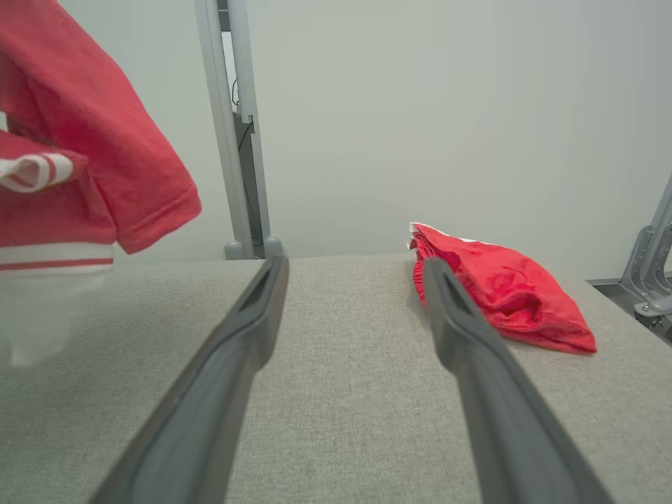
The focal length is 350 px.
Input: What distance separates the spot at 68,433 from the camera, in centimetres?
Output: 22.5 centimeters
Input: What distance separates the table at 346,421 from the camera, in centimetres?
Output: 22.8 centimeters
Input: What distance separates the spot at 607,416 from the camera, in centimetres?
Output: 22.4 centimeters
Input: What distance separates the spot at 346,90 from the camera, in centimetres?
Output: 64.8 centimeters
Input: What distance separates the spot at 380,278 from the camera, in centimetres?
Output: 39.3 centimeters
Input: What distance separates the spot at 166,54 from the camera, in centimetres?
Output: 59.8 centimeters
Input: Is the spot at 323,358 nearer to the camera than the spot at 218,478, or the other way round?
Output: the spot at 218,478
